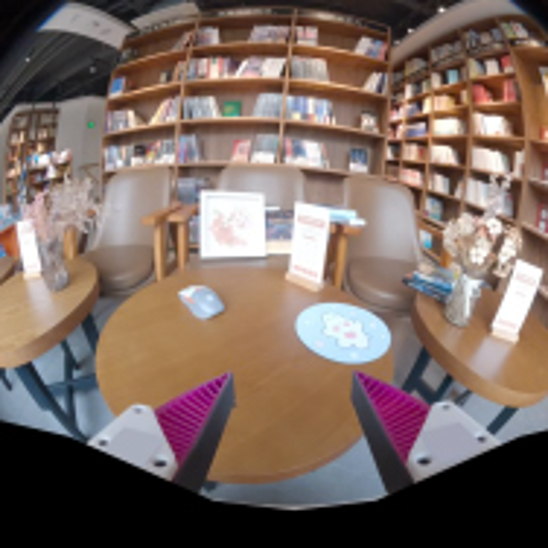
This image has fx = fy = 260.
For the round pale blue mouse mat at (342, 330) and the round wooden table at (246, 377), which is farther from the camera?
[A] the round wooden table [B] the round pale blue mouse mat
[B] the round pale blue mouse mat

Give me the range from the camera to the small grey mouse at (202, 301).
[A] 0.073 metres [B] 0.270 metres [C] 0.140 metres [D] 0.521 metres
[D] 0.521 metres

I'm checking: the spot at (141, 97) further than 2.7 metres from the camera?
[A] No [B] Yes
[A] No

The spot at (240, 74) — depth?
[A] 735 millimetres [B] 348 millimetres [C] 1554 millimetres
[C] 1554 millimetres

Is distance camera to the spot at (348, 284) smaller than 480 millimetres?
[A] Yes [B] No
[B] No

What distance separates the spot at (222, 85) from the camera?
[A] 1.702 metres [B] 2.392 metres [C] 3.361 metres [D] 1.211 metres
[A] 1.702 metres

